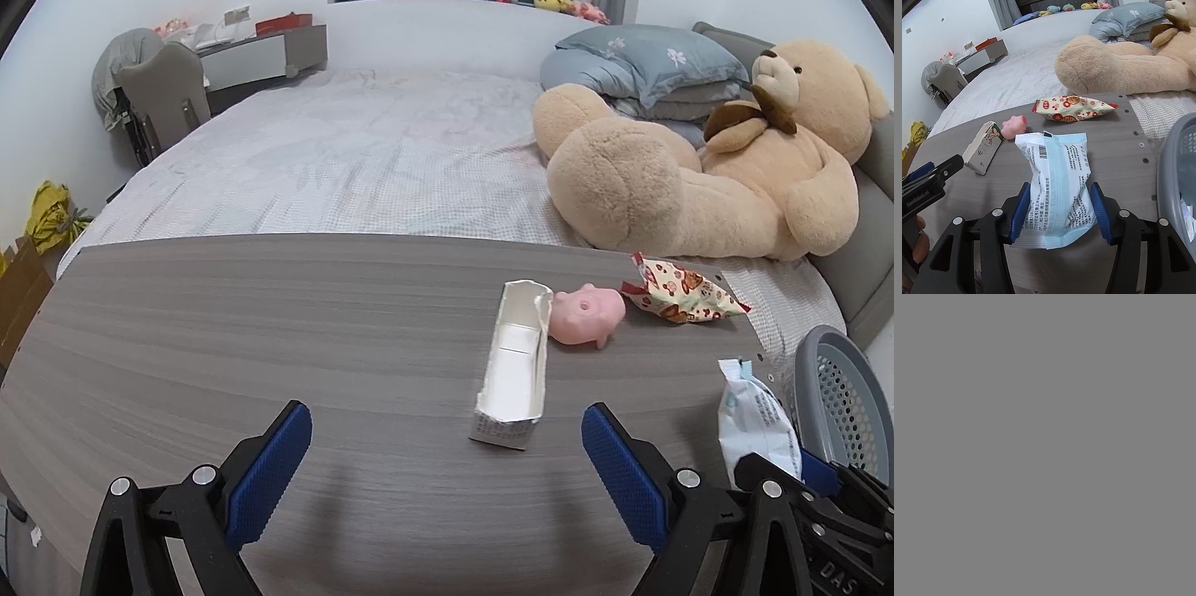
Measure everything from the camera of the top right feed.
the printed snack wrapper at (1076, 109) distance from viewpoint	205 mm
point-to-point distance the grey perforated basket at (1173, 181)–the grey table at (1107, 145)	98 mm
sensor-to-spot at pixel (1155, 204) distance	106 mm
